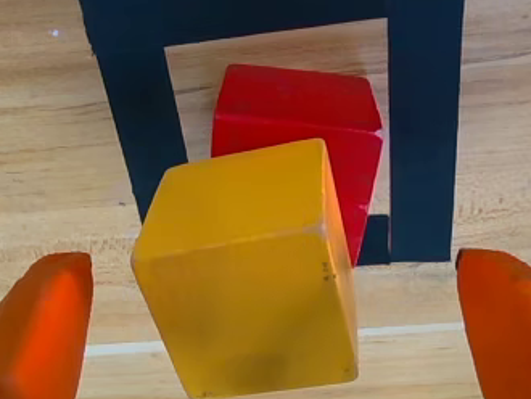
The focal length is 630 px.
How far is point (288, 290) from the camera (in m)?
0.122
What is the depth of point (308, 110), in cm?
15.3
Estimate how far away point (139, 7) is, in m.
0.172
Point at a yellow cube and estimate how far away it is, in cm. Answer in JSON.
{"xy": [242, 264], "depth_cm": 11.9}
